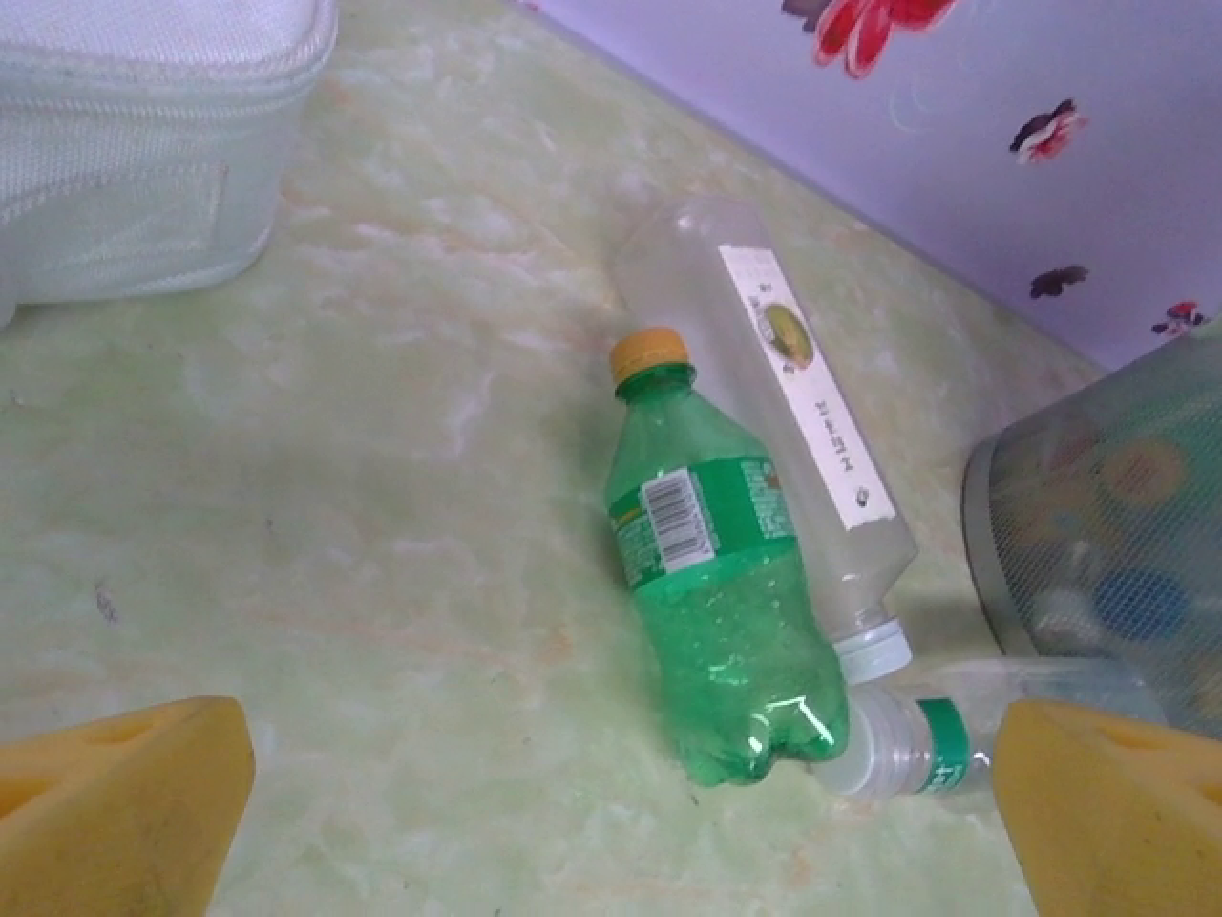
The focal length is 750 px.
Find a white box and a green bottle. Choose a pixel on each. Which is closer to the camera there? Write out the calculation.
White box: at (134, 153), depth ≈ 17.2 cm
Green bottle: at (707, 574), depth ≈ 23.6 cm
Depths: 17.2 < 23.6
Closer: white box
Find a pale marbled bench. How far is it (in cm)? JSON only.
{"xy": [380, 574], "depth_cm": 23.4}
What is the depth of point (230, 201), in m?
0.207
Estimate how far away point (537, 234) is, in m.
0.332
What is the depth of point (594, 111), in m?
0.392
